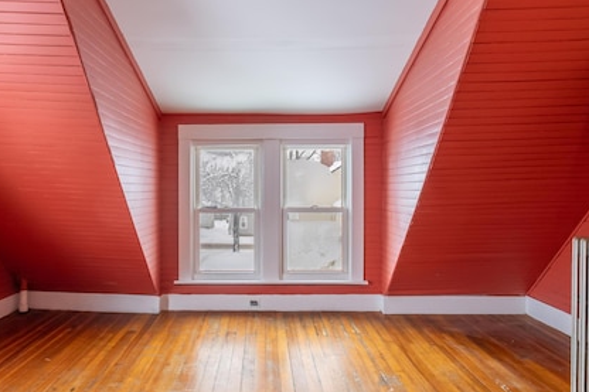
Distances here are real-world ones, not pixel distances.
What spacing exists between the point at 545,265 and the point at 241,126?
3242mm

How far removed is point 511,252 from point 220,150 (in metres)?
3.01

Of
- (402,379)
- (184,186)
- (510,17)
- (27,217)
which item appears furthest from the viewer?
(184,186)

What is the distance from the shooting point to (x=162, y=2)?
2924 mm

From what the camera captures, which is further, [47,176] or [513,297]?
[513,297]

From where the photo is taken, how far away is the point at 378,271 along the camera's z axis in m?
4.90

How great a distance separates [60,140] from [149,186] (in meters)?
1.21

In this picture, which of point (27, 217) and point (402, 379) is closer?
point (402, 379)

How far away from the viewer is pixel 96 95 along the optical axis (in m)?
3.02

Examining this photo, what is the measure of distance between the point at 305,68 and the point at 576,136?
203 centimetres

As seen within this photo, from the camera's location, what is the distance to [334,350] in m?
3.74

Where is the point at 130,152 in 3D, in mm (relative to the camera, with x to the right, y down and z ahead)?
(-1361, -362, 3802)

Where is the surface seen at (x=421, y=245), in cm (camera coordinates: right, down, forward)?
(113, 45, 420)

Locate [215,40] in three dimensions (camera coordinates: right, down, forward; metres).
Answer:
(-0.57, -1.12, 3.35)

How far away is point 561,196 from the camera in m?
3.73

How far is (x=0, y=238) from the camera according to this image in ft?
13.6

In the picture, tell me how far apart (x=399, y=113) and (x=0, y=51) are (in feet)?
10.1

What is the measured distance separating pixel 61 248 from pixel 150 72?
71.5 inches

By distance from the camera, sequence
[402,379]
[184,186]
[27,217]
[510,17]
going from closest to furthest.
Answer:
[510,17] < [402,379] < [27,217] < [184,186]

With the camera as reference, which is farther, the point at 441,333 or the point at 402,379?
the point at 441,333

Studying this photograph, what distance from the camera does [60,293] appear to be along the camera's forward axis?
477cm

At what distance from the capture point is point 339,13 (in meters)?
3.10

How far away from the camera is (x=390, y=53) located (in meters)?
3.61
